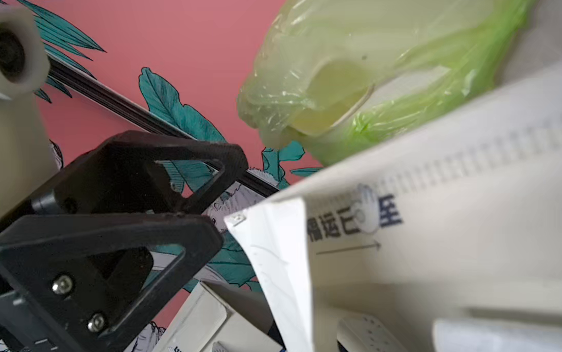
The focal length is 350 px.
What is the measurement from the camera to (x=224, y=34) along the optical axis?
70.6 centimetres

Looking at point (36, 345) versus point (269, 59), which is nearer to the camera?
point (36, 345)

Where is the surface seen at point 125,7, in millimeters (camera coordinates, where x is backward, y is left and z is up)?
(-727, 312, 313)

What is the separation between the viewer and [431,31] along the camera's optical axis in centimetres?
15.8

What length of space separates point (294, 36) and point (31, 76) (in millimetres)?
114

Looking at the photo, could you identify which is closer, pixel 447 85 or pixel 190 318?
pixel 447 85

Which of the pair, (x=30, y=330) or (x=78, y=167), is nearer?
(x=30, y=330)

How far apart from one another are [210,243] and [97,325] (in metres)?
0.060

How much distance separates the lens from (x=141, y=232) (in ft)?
0.444

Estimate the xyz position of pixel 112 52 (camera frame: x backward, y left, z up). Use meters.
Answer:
(-0.829, 0.388, 0.261)

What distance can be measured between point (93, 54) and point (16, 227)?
84.0 cm

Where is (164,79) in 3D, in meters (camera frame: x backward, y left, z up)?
(-0.842, 0.275, 0.210)

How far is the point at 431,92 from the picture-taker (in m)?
0.169

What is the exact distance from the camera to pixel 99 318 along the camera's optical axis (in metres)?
0.148

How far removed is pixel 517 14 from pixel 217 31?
629mm

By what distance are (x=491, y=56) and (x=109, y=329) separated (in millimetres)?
205

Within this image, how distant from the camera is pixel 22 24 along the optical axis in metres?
0.143

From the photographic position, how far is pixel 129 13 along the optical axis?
2.411 ft

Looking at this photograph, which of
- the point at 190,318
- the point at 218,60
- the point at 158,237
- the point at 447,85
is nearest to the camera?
the point at 158,237

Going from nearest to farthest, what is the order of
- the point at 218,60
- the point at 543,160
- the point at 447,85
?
the point at 543,160, the point at 447,85, the point at 218,60

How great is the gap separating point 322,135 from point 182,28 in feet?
1.988

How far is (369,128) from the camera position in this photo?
0.634 feet

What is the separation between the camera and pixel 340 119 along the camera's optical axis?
203 mm
